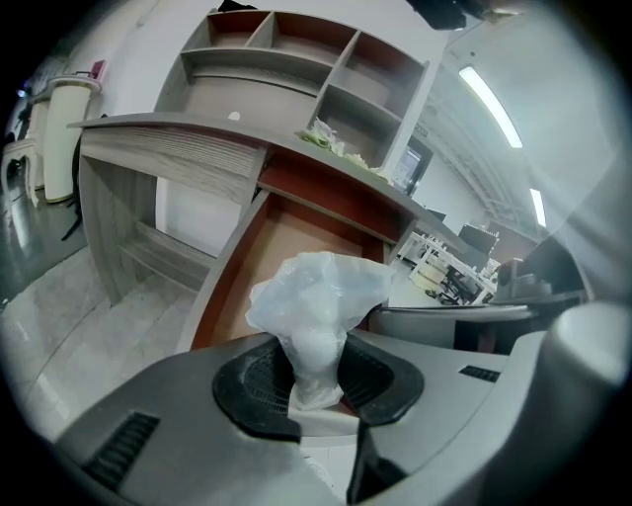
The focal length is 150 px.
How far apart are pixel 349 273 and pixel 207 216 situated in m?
0.483

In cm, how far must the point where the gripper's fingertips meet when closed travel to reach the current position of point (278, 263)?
11.5

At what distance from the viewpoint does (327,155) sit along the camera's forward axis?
0.114m

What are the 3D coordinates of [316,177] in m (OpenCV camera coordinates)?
(0.002, -0.093, 0.174)

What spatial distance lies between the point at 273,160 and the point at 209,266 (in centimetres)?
50.4

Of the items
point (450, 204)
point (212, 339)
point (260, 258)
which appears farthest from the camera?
point (450, 204)

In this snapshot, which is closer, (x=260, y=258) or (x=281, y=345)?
(x=281, y=345)

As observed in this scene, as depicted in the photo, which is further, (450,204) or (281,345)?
(450,204)

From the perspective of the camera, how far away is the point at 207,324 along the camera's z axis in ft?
0.388

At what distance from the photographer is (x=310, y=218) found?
241 mm

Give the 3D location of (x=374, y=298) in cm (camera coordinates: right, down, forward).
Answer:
(3.6, 2.9, 8.5)

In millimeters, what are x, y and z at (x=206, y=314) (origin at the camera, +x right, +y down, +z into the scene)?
(-98, 57, 111)

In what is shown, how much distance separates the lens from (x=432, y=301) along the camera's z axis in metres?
2.017

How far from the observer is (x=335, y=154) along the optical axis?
114mm

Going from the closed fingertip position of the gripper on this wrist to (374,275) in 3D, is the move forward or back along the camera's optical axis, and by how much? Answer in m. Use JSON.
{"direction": "back", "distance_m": 0.025}

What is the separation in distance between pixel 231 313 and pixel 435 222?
0.851ft

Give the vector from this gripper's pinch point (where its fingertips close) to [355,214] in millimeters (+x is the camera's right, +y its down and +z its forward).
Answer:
(43, -101, 74)

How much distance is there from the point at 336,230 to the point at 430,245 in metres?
2.702

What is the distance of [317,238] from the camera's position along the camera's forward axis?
24.0 cm

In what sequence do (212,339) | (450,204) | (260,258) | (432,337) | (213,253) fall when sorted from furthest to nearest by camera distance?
(450,204) > (213,253) > (260,258) > (212,339) > (432,337)

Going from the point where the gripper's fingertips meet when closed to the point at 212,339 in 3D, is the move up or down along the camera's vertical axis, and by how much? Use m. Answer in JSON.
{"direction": "down", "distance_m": 0.047}

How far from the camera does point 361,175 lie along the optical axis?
12.1 cm

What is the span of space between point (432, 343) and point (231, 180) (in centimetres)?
24.1

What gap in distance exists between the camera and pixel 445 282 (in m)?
2.338

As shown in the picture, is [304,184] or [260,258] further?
[260,258]

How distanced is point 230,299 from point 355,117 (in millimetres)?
648

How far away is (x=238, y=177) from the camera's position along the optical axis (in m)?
0.158
